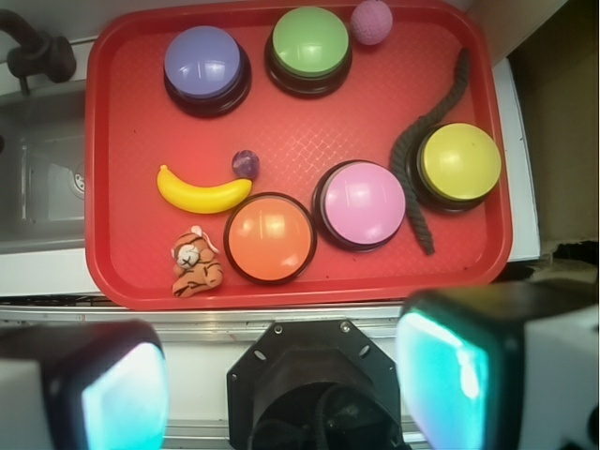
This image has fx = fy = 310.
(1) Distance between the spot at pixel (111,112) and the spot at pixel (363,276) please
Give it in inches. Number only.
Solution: 11.9
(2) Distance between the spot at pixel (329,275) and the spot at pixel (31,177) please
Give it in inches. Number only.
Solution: 12.6
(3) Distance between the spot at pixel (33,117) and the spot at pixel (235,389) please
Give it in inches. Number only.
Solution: 13.6
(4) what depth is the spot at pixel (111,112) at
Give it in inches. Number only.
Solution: 12.0
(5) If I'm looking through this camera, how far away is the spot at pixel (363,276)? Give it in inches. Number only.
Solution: 11.7
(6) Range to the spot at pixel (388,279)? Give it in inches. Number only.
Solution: 11.6
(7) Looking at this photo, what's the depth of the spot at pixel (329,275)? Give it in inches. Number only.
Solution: 11.7
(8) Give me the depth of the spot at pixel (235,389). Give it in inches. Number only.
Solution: 10.5
